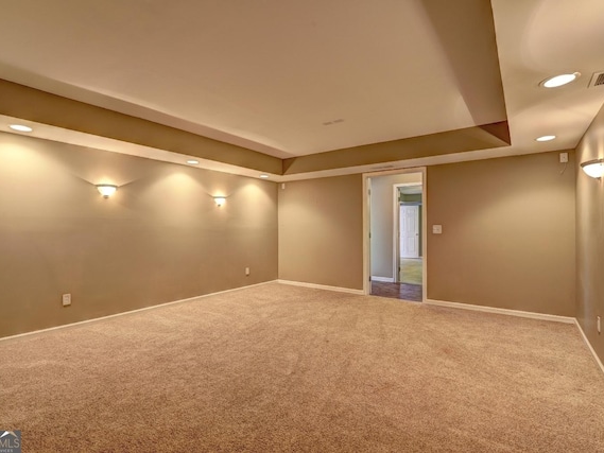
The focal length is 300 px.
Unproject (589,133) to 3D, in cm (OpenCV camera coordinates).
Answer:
(285, -93, 311)

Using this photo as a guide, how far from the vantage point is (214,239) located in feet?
17.6

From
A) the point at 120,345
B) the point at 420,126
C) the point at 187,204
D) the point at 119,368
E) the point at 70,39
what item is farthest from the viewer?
the point at 187,204

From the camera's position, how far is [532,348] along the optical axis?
10.4 ft

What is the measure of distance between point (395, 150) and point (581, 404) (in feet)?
11.7

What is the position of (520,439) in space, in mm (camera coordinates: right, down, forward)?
(1262, 1235, 1806)

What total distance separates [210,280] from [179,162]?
6.75 feet

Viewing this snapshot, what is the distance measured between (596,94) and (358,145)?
300 cm

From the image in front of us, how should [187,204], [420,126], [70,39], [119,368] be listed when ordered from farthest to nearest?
[187,204] > [420,126] > [119,368] > [70,39]

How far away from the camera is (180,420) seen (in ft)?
6.31

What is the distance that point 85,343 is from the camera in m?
3.16

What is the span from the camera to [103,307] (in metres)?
3.91

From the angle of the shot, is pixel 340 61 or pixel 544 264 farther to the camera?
pixel 544 264

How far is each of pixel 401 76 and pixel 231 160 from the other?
298 cm

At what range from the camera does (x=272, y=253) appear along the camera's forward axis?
6584mm

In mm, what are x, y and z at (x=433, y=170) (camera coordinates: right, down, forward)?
(2101, -903, 4959)

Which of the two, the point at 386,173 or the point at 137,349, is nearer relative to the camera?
the point at 137,349

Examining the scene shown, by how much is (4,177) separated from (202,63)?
256 centimetres

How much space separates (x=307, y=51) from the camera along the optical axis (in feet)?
7.49

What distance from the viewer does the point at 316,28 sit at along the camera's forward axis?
2012 millimetres

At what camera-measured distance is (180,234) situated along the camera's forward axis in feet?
15.9

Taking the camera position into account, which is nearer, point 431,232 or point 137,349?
point 137,349

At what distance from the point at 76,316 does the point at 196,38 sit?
3531 mm
